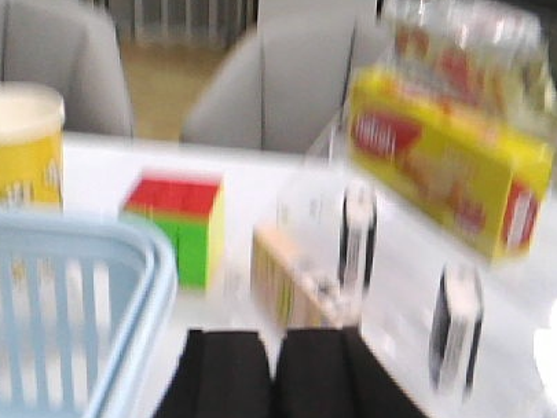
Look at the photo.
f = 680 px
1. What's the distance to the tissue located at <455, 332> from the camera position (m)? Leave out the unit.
0.444
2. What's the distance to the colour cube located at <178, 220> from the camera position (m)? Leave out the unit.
0.636
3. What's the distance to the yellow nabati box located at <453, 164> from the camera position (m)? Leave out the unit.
0.499
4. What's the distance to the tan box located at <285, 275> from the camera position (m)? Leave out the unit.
0.585
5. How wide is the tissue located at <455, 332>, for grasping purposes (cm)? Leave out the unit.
3.3
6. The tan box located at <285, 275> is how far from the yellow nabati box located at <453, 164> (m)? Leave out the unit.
0.174
